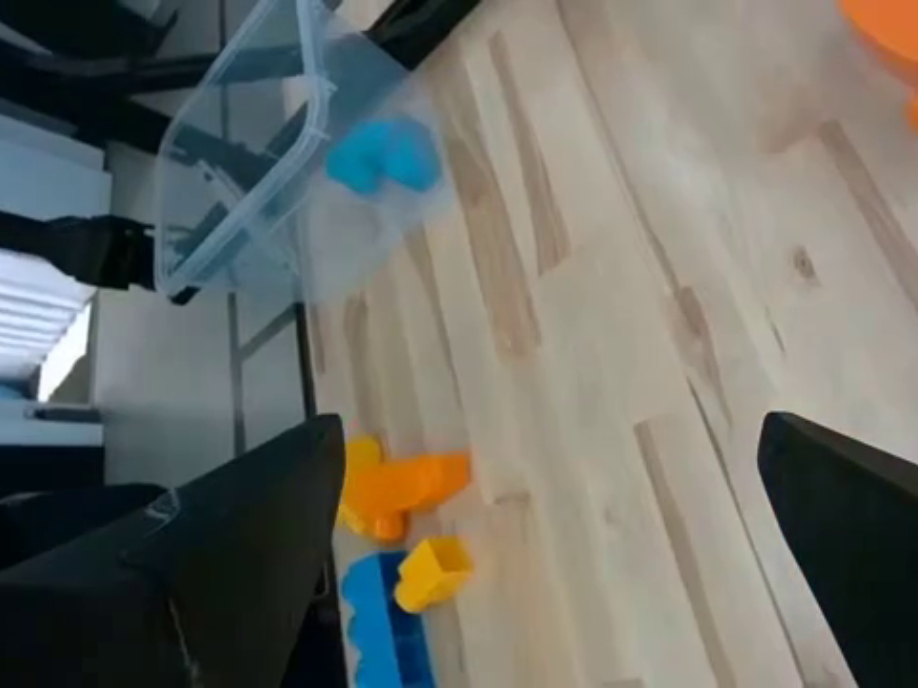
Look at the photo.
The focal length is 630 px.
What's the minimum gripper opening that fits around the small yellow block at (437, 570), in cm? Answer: 5.6 centimeters
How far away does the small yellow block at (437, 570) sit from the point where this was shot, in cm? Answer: 42.7 centimeters
